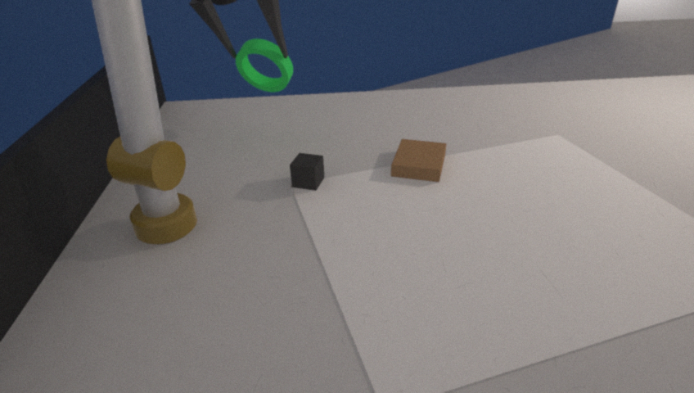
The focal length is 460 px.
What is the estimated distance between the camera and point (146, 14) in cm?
243.8

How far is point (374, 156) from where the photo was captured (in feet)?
2.641

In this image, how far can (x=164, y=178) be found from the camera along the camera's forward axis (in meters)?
0.575

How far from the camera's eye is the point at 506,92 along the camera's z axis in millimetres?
1044

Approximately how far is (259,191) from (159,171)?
184 millimetres

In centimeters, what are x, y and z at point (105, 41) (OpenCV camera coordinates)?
(-26.4, -17.0, 50.3)

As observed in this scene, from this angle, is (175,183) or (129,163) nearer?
(129,163)

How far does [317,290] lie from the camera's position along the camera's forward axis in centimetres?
53.8

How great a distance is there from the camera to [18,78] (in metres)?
2.263

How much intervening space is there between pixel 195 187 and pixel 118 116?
210 mm

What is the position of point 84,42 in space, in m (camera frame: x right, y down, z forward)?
(-1.339, -0.788, 2.344)

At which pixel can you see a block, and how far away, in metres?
[307,171], 0.699 metres

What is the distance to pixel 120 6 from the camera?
488 millimetres

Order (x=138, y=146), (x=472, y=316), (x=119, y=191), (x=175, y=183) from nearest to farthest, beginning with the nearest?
(x=472, y=316)
(x=138, y=146)
(x=175, y=183)
(x=119, y=191)

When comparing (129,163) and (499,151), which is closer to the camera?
(129,163)

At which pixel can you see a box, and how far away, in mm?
[419, 160], 741 mm

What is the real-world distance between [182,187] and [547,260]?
548 millimetres

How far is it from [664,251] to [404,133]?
18.03 inches

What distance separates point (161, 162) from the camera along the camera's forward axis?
0.565 metres
